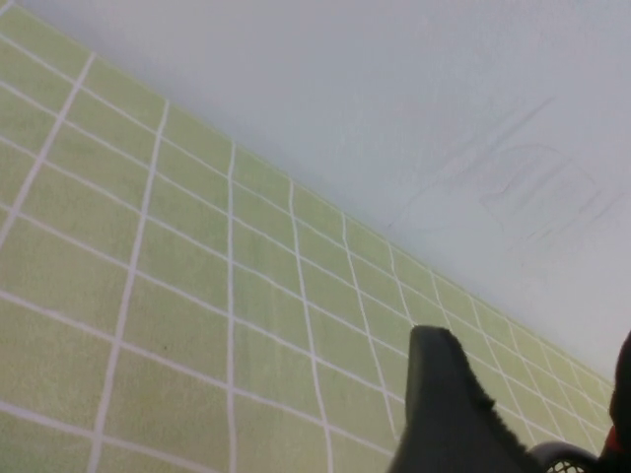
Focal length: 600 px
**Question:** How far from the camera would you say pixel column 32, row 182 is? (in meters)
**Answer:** 0.244

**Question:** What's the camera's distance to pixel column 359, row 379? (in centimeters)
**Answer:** 30.0

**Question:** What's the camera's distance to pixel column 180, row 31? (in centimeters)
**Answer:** 36.2

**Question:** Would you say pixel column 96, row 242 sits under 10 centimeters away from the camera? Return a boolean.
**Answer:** false

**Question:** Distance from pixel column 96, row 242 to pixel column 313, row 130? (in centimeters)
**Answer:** 20.4

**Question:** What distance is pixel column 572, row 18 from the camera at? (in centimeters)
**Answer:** 38.3

